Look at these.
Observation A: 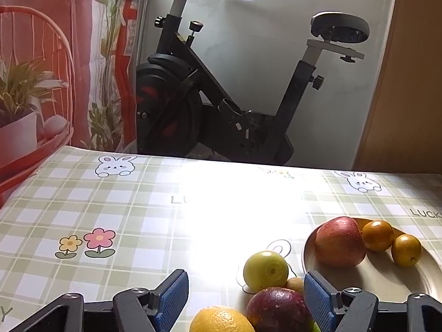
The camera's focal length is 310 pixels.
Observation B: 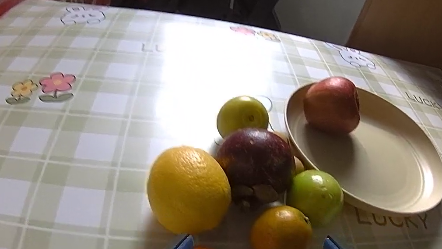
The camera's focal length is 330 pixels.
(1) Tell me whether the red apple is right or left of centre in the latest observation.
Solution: Right.
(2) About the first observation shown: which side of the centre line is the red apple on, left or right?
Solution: Right.
